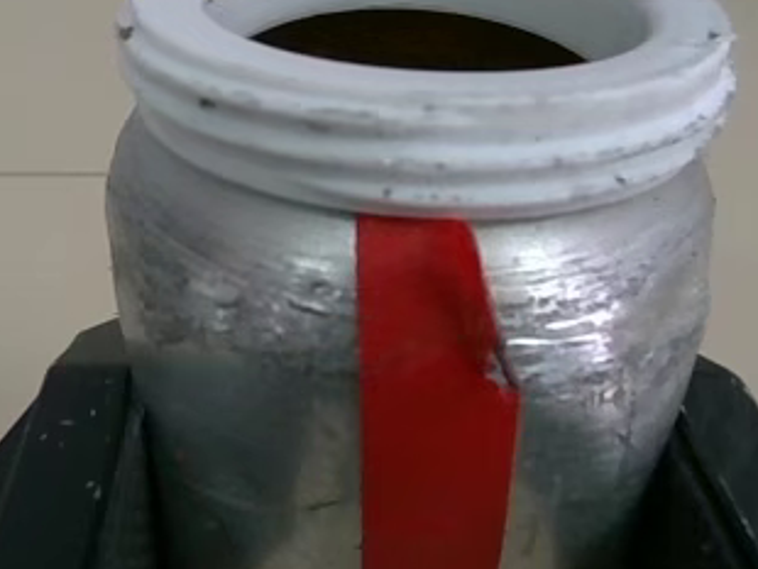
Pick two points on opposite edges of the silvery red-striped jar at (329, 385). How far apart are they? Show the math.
True size ≈ 3.8 cm
Edges: (135, 385), (683, 385)
Size in the image = 683 - 135 = 548 px
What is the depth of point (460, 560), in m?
0.064
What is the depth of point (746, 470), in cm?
6.6
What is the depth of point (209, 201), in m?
0.061
